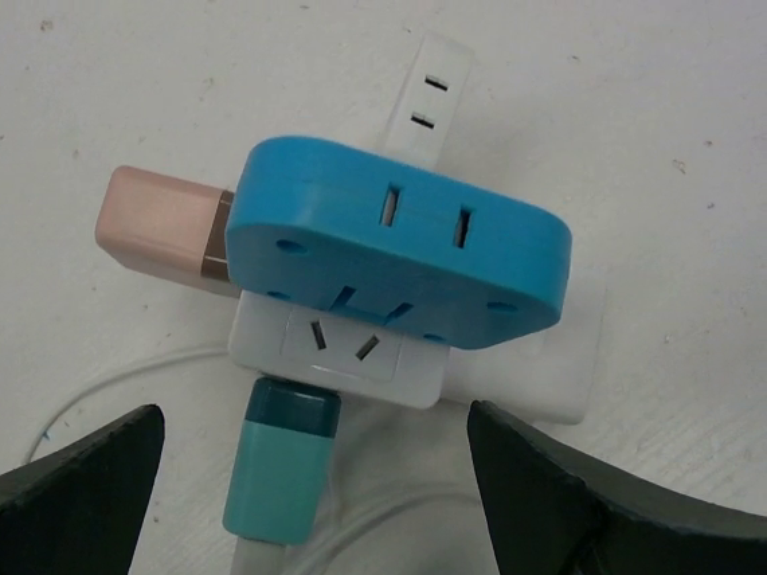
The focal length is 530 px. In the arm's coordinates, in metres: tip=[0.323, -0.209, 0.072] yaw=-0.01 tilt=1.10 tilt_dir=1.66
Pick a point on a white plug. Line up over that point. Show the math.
White plug: at (281, 339)
Where the gripper would land: (317, 413)
Error right in the picture ≈ -0.006 m
Error up in the picture ≈ 0.018 m
Picture right, in the arm's axes = (cos(yaw), sin(yaw)) = (cos(-0.01), sin(-0.01)) = (1.000, -0.010)
Picture up, in the arm's axes = (-sin(yaw), cos(yaw)) = (0.010, 1.000)
Move = error right × picture right + error up × picture up = -0.006 × (1.000, -0.010) + 0.018 × (0.010, 1.000) = (-0.006, 0.018) m
Target = tip + move = (0.323, -0.209) + (-0.006, 0.018) = (0.317, -0.191) m
Distance to move = √((-0.006)² + 0.018²) = 0.019 m
Lined up already (within 0.02 m)? 0.019 < 0.02, so yes
